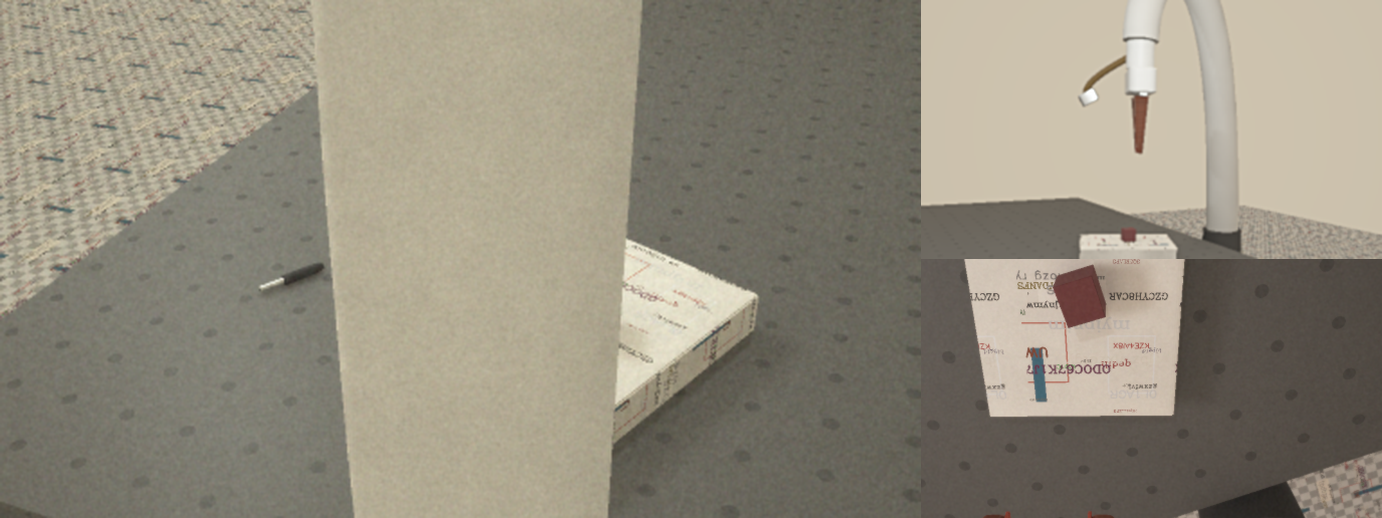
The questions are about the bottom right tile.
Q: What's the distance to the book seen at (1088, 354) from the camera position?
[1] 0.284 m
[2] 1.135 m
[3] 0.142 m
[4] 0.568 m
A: 1
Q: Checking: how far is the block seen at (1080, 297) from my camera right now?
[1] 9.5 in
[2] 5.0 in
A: 1
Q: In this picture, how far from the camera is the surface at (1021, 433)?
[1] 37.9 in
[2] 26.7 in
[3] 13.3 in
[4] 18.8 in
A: 3
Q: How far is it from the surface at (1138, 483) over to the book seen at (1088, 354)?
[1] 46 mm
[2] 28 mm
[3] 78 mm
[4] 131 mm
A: 4
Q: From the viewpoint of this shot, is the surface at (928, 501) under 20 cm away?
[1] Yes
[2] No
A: 2
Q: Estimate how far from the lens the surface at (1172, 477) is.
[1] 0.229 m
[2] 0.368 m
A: 2
